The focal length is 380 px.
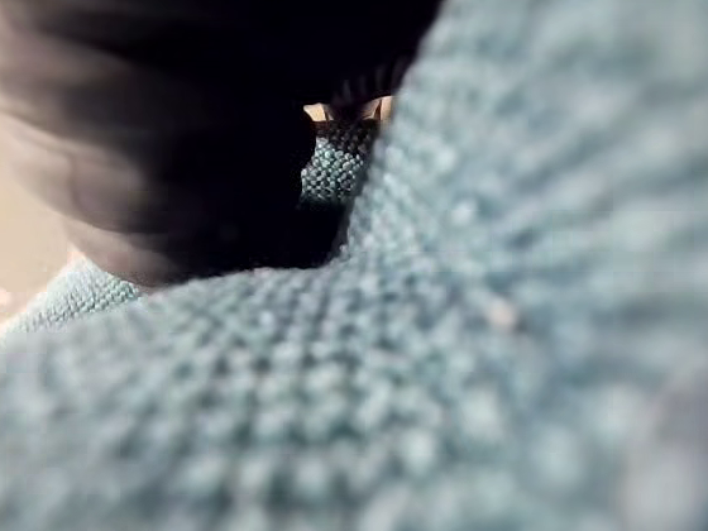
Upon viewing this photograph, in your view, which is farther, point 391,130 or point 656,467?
point 391,130

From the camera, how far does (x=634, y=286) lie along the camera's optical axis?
26mm

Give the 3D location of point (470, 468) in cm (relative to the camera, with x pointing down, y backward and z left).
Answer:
(1.4, -2.5, -0.8)

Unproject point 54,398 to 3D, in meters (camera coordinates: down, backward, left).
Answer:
(0.008, -0.023, 0.018)

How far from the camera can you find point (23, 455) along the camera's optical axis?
1.9cm

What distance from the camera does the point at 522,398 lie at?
1.09 inches

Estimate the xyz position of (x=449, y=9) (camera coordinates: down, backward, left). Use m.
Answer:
(-0.025, -0.039, -0.009)

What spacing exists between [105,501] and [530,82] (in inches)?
1.60

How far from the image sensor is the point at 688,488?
2.2cm

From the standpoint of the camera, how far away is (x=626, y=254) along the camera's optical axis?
1.05 inches

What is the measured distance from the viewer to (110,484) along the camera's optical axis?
20 millimetres

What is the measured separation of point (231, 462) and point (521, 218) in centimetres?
2.9

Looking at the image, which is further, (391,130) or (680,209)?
(391,130)

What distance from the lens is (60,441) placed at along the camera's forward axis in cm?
2.0

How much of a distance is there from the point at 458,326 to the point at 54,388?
1.11 inches

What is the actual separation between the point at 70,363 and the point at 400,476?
0.95 inches

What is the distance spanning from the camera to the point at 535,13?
0.032 metres

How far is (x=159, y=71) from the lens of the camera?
37mm
